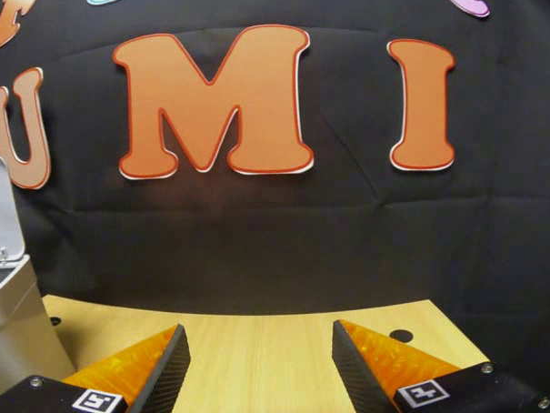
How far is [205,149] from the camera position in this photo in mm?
515

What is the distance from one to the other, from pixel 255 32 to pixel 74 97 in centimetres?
40.9

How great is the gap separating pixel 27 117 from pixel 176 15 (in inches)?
16.38

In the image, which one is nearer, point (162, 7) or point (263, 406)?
point (263, 406)

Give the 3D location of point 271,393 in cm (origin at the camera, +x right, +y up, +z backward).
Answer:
(0.3, -35.8, -39.7)

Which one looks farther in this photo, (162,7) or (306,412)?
(162,7)

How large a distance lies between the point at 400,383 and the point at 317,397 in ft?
1.366

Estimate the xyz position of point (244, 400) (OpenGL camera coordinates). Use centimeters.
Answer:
(-4.1, -36.3, -37.7)

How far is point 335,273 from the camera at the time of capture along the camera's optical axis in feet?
2.000

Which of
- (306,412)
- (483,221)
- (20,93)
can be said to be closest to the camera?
(306,412)

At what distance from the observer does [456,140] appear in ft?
1.765

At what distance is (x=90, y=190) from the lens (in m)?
0.524

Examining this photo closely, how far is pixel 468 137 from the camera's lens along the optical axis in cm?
53.7

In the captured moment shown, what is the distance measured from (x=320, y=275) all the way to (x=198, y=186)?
330 millimetres

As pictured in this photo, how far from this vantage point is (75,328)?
0.504m

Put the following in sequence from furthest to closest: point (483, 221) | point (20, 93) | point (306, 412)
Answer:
point (483, 221), point (20, 93), point (306, 412)

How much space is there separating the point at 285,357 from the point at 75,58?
83.9 cm

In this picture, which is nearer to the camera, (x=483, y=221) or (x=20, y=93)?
(x=20, y=93)

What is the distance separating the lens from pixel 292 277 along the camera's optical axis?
0.607 meters

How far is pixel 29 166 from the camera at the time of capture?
18.89 inches

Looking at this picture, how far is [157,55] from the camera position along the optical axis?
1.510 feet

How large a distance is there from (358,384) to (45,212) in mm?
718

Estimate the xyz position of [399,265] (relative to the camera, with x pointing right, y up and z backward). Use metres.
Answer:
(0.289, -0.152, -0.615)
